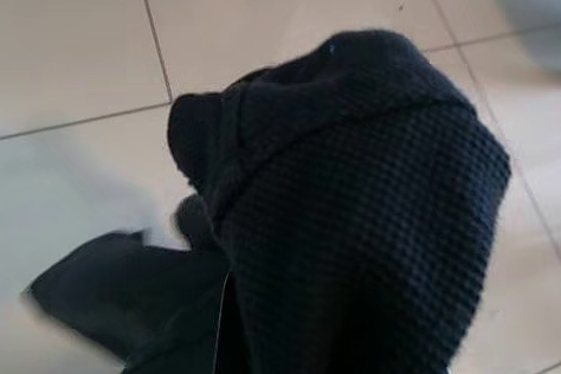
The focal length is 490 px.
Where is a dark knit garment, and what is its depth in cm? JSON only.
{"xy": [350, 176], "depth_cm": 6.2}
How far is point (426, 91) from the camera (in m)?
0.07
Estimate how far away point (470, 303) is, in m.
0.06
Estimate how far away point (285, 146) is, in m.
0.07
